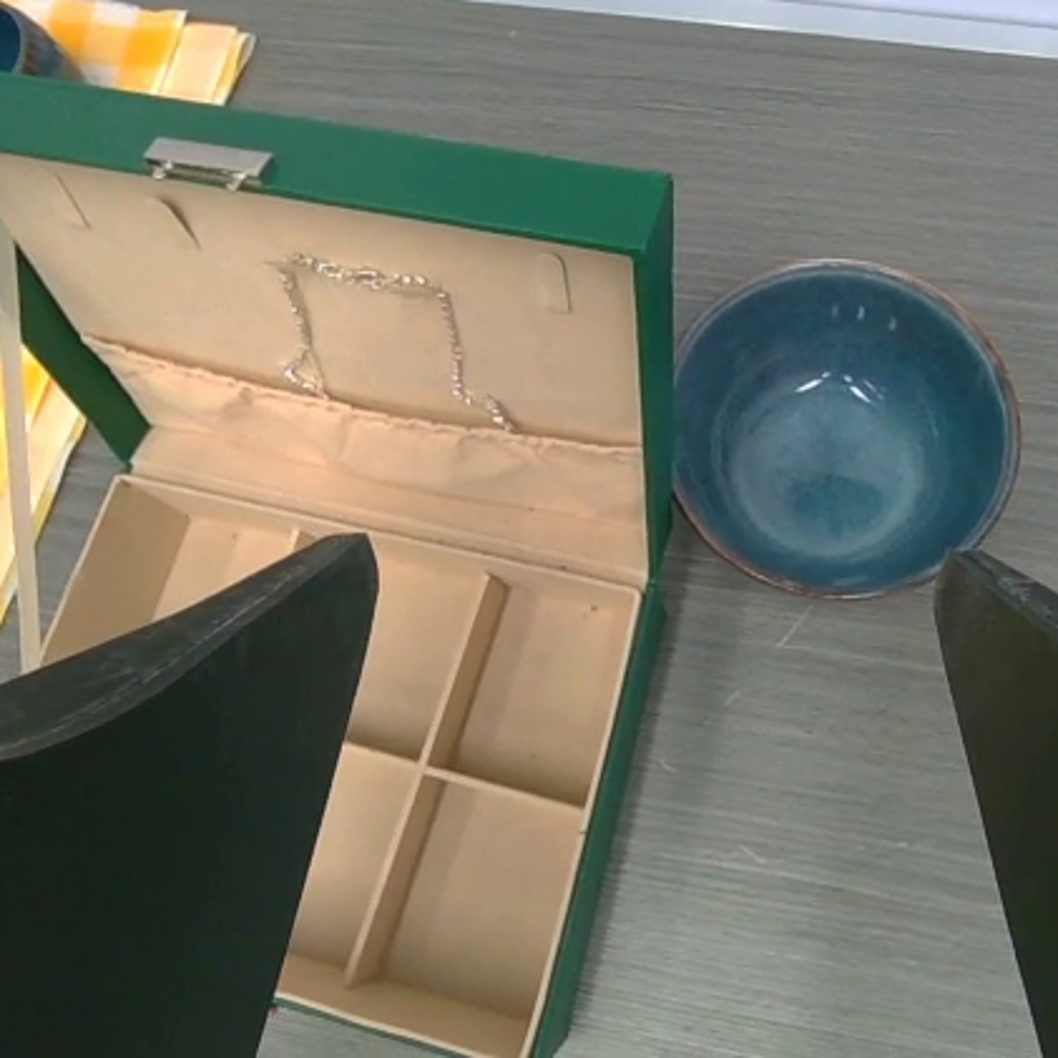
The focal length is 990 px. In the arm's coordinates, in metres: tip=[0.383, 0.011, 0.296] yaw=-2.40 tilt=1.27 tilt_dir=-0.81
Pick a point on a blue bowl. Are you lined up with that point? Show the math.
Blue bowl: pixel (845, 403)
Going straight down, the gripper lands at: (702, 755)
Offset right in the picture ~ 0.066 m
Offset up in the picture ~ 0.149 m
Picture right, in the arm's axes = (cos(yaw), sin(yaw)) = (cos(-2.40), sin(-2.40)) = (-0.737, -0.675)
Picture up, in the arm's axes = (-sin(yaw), cos(yaw)) = (0.675, -0.737)
Move = offset right * picture right + offset up * picture up = 0.066 * (-0.737, -0.675) + 0.149 * (0.675, -0.737) = (0.052, -0.154) m
Goal = tip + move = (0.383, 0.011) + (0.052, -0.154) = (0.435, -0.143) m
Length of the move = sqrt(0.052**2 + (-0.154)**2) = 0.163 m
Lined up (within 0.02 m)? 0.163 >= 0.02, so no
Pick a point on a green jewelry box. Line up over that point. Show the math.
Green jewelry box: pixel (320, 327)
Going straight down, the gripper lands at: (702, 755)
Offset right in the picture ~ -0.120 m
Offset up in the picture ~ 0.121 m
Picture right, in the arm's axes = (cos(yaw), sin(yaw)) = (cos(-2.40), sin(-2.40)) = (-0.737, -0.675)
Picture up, in the arm's axes = (-sin(yaw), cos(yaw)) = (0.675, -0.737)
Move = offset right * picture right + offset up * picture up = -0.120 * (-0.737, -0.675) + 0.121 * (0.675, -0.737) = (0.170, -0.008) m
Goal = tip + move = (0.383, 0.011) + (0.170, -0.008) = (0.553, 0.003) m
Length of the move = sqrt(0.170**2 + (-0.008)**2) = 0.170 m
Lined up already (within 0.02 m)? 0.170 >= 0.02, so no
